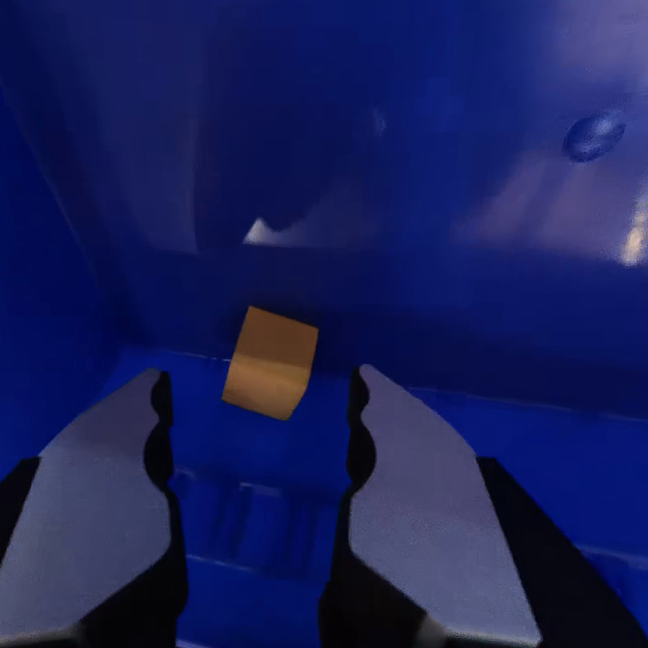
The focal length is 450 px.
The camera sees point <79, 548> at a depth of 0.06 metres.
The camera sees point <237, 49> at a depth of 0.10 metres.
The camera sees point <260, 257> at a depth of 0.14 metres.
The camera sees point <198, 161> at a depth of 0.12 metres.
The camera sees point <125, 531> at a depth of 0.07 metres.
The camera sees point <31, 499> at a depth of 0.07 metres.
